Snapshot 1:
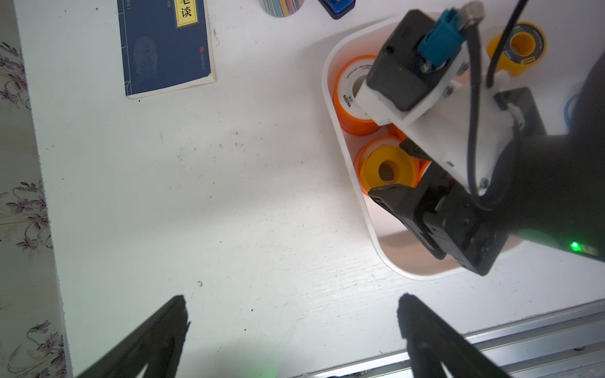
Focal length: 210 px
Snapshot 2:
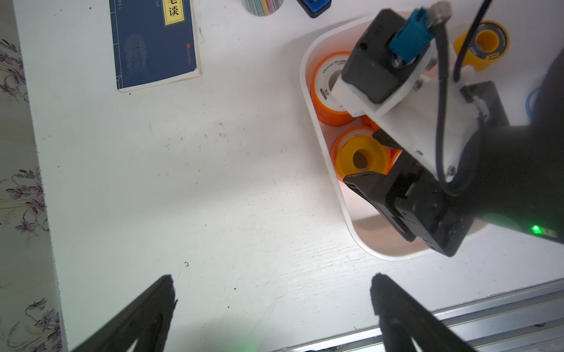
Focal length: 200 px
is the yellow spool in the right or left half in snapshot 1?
right
